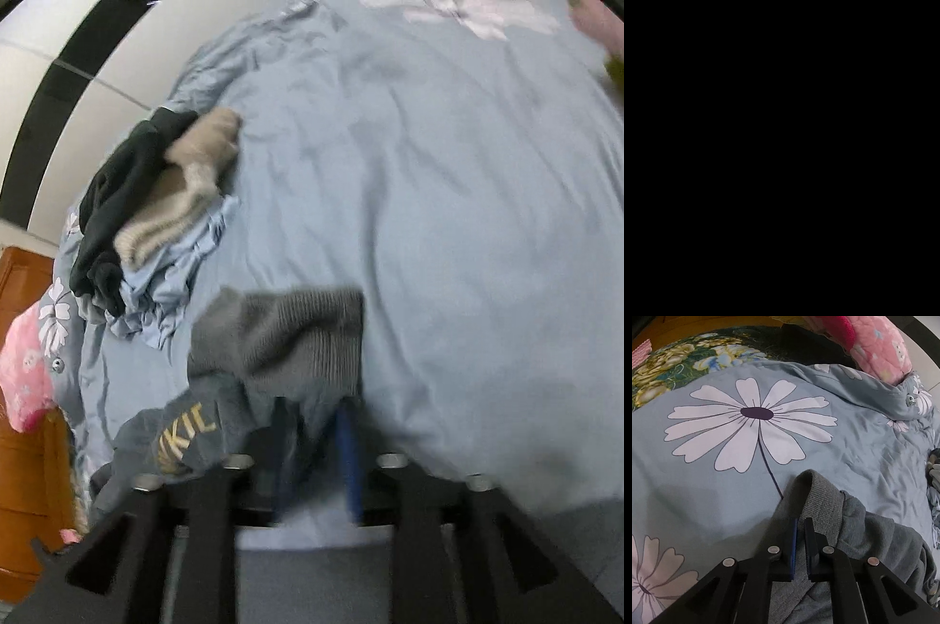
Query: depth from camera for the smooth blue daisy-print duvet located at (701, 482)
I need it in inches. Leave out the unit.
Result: 5.2
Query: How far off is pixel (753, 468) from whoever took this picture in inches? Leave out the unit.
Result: 6.3
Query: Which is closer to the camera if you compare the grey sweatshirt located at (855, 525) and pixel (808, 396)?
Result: grey sweatshirt located at (855, 525)
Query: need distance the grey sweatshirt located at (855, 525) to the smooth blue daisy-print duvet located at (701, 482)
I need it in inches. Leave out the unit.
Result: 6.6
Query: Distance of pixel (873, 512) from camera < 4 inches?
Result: no
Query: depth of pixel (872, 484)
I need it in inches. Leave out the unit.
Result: 8.0
